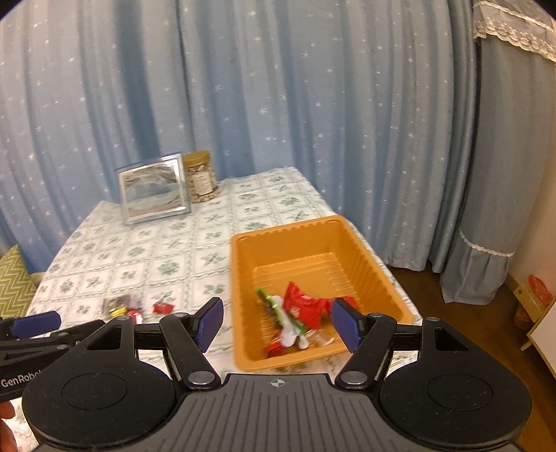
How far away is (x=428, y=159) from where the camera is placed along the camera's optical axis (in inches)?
41.40

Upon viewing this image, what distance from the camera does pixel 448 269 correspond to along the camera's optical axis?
1.22 m

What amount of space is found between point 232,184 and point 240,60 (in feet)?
1.43

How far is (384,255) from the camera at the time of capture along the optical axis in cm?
142.5

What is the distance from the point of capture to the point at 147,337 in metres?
0.08

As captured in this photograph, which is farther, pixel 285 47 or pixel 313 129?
pixel 313 129

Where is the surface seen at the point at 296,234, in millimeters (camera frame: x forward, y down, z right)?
(476, -12, 36)

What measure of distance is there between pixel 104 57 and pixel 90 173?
1.451ft

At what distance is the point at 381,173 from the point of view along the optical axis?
40.85 inches

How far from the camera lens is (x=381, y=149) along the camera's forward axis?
0.96 m

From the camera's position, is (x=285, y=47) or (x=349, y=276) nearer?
(x=349, y=276)

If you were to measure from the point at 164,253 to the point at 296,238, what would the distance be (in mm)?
303

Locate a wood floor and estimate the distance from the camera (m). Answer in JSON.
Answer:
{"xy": [462, 312], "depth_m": 1.135}

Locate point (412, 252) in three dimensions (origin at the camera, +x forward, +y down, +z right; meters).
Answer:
(1.361, 0.068, 0.782)

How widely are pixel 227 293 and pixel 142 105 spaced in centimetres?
76.5

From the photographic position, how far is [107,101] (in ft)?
2.18

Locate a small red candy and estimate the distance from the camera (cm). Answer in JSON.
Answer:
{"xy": [163, 307], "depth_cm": 40.5}

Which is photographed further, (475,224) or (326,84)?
(475,224)

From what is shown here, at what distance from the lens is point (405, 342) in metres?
0.08

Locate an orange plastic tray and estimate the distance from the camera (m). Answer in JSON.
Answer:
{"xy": [312, 229], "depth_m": 0.476}
